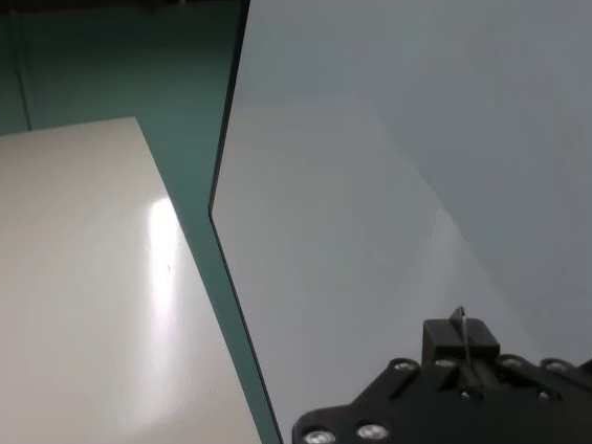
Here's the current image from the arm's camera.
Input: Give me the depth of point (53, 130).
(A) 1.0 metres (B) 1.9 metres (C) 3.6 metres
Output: B
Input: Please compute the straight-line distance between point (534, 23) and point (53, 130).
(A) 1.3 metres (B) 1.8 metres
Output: B
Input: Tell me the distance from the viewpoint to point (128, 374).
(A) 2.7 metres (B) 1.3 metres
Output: B
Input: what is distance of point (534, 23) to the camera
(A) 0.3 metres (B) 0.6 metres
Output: A
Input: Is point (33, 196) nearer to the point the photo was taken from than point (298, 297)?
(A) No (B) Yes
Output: A
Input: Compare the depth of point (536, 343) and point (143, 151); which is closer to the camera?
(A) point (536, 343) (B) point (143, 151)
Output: A
